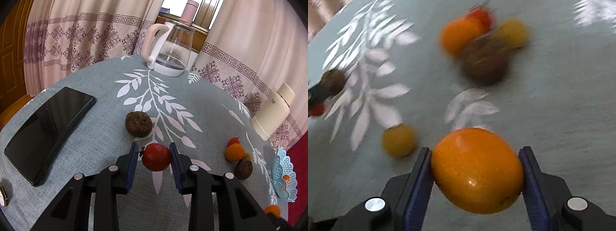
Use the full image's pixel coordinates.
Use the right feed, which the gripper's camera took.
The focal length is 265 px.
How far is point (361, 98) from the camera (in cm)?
27.2
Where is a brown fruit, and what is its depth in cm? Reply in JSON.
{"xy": [485, 58], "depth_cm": 20.3}
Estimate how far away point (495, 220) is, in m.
0.138
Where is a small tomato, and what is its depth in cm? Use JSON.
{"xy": [482, 15], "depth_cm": 25.2}
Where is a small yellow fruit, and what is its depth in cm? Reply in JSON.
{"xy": [398, 141], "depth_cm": 18.5}
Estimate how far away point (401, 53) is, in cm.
29.9
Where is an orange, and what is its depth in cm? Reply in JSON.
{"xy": [477, 169], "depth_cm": 9.8}
